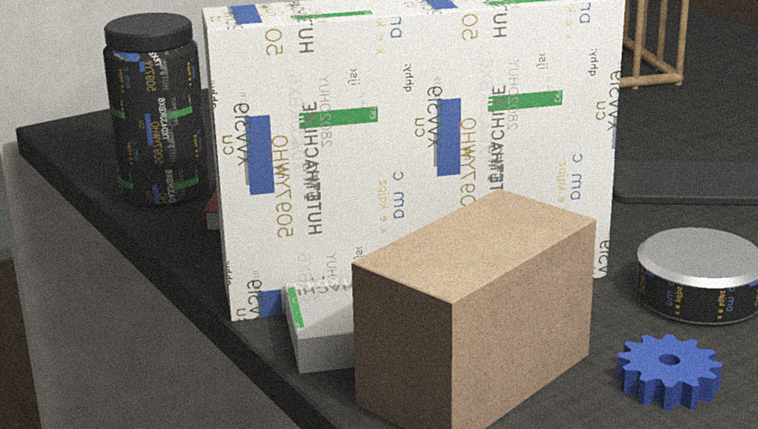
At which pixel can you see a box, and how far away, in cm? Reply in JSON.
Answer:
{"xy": [399, 124], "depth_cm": 75.2}

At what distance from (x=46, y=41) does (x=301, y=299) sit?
21.28 inches

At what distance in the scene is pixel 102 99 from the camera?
121.5 cm

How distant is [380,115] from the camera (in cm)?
74.7

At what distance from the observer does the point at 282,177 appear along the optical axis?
750 mm

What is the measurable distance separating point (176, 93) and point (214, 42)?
0.221 meters

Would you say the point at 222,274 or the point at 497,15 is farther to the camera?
the point at 222,274

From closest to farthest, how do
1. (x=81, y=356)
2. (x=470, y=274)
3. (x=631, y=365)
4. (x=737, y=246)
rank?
(x=470, y=274) → (x=631, y=365) → (x=737, y=246) → (x=81, y=356)

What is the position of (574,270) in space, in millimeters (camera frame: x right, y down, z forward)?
(115, 33, 695)

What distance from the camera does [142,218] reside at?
0.940m

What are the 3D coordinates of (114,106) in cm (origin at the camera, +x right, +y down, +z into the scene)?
(-20.8, -8.5, 92.9)

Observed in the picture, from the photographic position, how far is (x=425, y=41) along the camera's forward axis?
73.3 centimetres

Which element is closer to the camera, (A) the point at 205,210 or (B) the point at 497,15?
(B) the point at 497,15

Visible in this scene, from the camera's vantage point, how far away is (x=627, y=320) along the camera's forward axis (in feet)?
2.547

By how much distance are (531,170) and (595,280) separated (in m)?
0.101

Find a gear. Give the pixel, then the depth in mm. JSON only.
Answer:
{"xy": [669, 372], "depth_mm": 688}

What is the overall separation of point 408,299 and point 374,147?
0.505 ft

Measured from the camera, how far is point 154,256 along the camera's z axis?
881 millimetres

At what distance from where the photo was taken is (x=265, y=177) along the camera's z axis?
748mm
